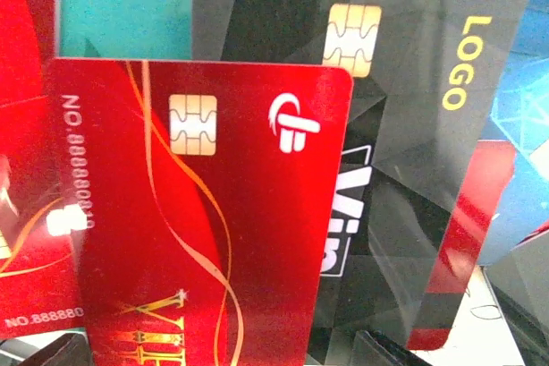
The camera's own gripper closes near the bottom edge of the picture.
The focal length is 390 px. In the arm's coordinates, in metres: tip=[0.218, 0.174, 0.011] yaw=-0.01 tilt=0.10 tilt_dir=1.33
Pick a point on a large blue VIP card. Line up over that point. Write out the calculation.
Large blue VIP card: at (122, 29)
Going straight down, the gripper lands at: (225, 354)
Gap right in the image ≈ -0.018 m
Gap up in the image ≈ 0.074 m
Image right, in the arm's axes = (cos(yaw), sin(yaw)) = (cos(-0.01), sin(-0.01)) = (1.000, -0.010)
Image up, in the arm's axes = (-sin(yaw), cos(yaw)) = (0.010, 1.000)
Move = gap right · image right + gap up · image up = -0.018 · (1.000, -0.010) + 0.074 · (0.010, 1.000) = (-0.017, 0.074) m
Target = tip + move = (0.218, 0.174) + (-0.017, 0.074) = (0.201, 0.248) m
Length of the move = √((-0.017)² + 0.074²) = 0.076 m
Lined up already (within 0.02 m)? 0.076 ≥ 0.02, so no
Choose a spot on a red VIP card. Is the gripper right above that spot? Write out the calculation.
Red VIP card: at (201, 142)
Going straight down, the gripper lands at: (225, 354)
Gap right in the image ≈ -0.005 m
Gap up in the image ≈ 0.054 m
Image right, in the arm's axes = (cos(yaw), sin(yaw)) = (cos(-0.01), sin(-0.01)) = (1.000, -0.010)
Image up, in the arm's axes = (-sin(yaw), cos(yaw)) = (0.010, 1.000)
Move = gap right · image right + gap up · image up = -0.005 · (1.000, -0.010) + 0.054 · (0.010, 1.000) = (-0.004, 0.054) m
Target = tip + move = (0.218, 0.174) + (-0.004, 0.054) = (0.214, 0.228) m
Length of the move = √((-0.004)² + 0.054²) = 0.054 m
Lined up (within 0.02 m)? 0.054 ≥ 0.02, so no
